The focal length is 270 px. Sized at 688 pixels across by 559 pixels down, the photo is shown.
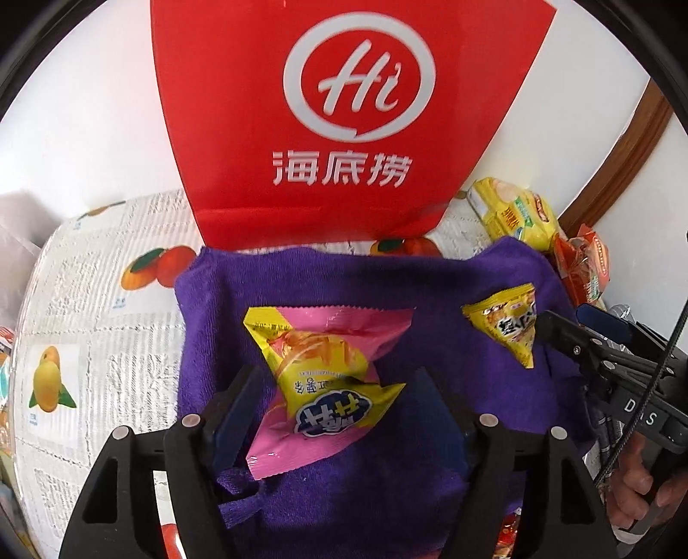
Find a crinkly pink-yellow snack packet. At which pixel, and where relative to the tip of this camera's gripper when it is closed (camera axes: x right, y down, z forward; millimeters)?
(318,370), offset (-9, -2, -15)

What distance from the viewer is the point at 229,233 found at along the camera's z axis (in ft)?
0.656

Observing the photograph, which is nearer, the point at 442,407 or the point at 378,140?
the point at 442,407

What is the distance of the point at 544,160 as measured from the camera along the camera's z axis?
0.295m

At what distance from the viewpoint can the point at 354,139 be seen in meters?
0.141

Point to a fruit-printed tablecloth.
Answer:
(86, 275)

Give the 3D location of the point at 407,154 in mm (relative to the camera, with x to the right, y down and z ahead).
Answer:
(47, -98, 157)

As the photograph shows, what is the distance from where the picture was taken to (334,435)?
0.128m

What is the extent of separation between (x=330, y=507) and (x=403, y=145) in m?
0.240

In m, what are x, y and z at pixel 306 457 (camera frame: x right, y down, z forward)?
(-0.018, 0.089, 0.127)

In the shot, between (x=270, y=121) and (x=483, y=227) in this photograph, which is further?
(x=483, y=227)

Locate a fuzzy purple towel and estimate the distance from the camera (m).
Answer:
(344, 495), 0.136 m

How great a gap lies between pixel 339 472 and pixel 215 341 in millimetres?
114

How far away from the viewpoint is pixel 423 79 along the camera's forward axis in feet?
0.342

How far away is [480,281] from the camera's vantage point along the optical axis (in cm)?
22.1

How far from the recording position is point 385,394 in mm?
139

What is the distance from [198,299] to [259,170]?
0.310ft

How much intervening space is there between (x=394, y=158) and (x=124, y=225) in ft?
0.936

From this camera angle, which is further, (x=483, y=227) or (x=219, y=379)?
(x=483, y=227)

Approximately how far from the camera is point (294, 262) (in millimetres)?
181
